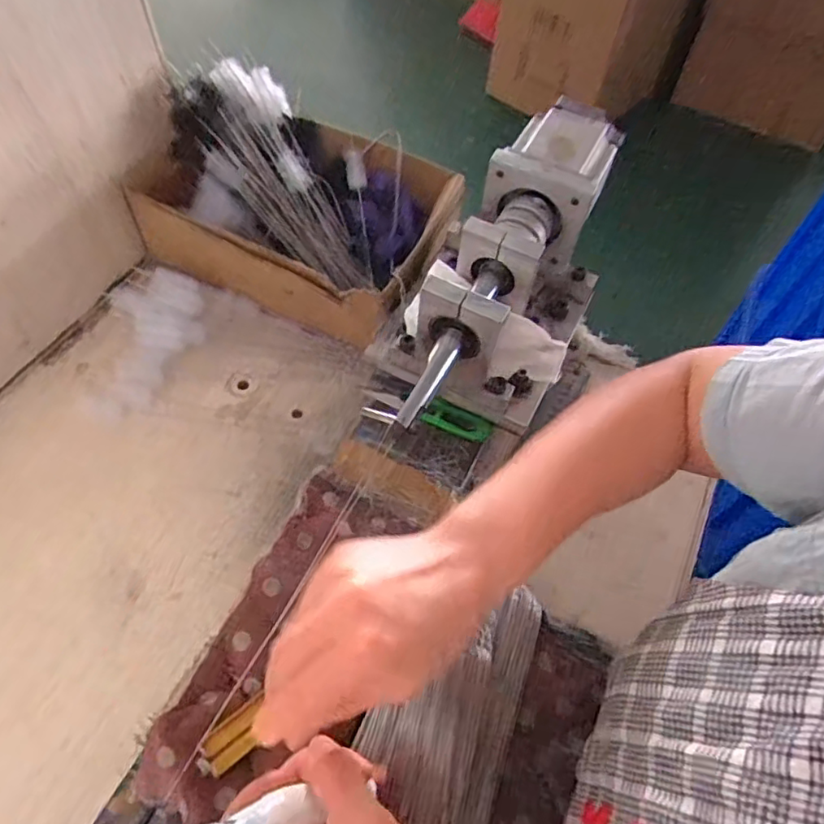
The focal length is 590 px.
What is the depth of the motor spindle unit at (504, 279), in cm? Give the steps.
Endpoints: (578, 105), (457, 405)
Actual size ≈ 26.0 cm
Size in the image = √((578 - 457)² + (405 - 105)²) = 323 px
Depth = focal length × actual size / size in the image = 590 × 26.0 / 323 = 47.5 cm
